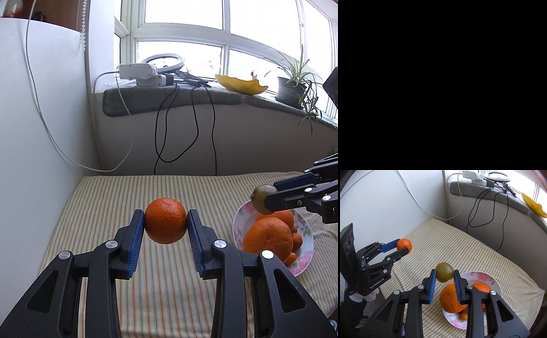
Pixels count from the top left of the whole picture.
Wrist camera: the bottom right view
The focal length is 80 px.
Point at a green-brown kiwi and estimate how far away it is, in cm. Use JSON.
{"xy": [444, 274], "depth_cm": 11.7}
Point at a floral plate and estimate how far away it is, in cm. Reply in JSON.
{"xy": [495, 284], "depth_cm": 18.7}
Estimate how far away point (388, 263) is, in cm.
11.4
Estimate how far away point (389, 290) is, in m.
0.23
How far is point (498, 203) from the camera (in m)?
0.23
